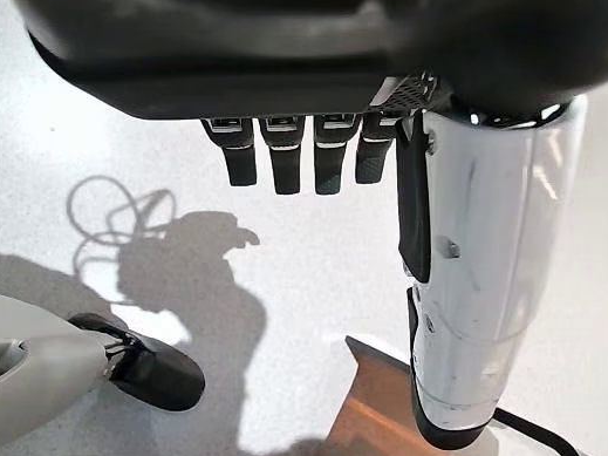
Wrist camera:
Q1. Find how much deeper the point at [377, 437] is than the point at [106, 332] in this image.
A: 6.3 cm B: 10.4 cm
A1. B

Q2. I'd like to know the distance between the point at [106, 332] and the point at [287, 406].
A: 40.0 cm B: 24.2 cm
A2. B

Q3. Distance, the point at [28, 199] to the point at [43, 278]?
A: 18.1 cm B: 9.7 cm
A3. B

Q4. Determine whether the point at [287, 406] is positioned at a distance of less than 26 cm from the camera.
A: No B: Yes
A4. A

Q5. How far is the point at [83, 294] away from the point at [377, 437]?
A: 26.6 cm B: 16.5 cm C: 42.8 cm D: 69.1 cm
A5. C

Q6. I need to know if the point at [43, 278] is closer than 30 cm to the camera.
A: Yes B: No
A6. B

